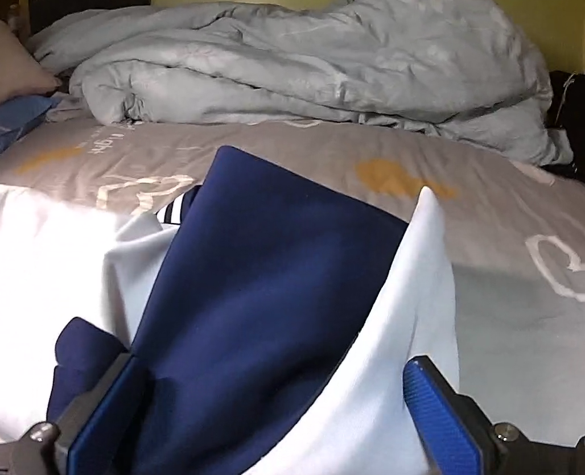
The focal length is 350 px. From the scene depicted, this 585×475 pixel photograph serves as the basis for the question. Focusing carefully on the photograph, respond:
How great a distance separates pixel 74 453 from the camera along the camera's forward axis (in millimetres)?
56

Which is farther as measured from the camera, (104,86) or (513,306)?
(104,86)

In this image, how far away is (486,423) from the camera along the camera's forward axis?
71 mm

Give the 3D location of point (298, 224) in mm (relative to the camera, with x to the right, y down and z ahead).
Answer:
(2, -5, 142)

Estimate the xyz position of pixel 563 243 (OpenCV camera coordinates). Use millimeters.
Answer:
(306, 0, 306)

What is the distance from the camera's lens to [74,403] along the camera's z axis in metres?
0.072

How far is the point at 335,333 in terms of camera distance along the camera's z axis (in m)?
0.116

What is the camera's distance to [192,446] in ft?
0.288

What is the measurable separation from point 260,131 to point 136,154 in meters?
0.213

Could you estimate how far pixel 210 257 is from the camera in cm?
12.8

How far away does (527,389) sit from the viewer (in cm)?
15.8

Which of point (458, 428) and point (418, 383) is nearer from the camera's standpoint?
point (458, 428)

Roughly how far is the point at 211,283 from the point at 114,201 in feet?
1.031

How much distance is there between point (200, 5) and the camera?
69.0 cm

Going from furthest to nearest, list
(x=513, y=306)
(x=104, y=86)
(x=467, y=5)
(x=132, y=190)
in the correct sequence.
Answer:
1. (x=104, y=86)
2. (x=467, y=5)
3. (x=132, y=190)
4. (x=513, y=306)

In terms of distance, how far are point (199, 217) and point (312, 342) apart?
65 millimetres

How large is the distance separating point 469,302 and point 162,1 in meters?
1.137

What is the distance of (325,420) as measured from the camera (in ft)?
0.287

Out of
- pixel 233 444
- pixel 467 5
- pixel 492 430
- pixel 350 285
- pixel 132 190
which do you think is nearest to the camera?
pixel 492 430

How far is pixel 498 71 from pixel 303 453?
686mm

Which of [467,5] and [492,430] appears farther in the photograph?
[467,5]

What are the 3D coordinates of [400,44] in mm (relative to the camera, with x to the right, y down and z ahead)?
(215, -380, 586)

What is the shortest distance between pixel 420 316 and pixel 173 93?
2.077 ft
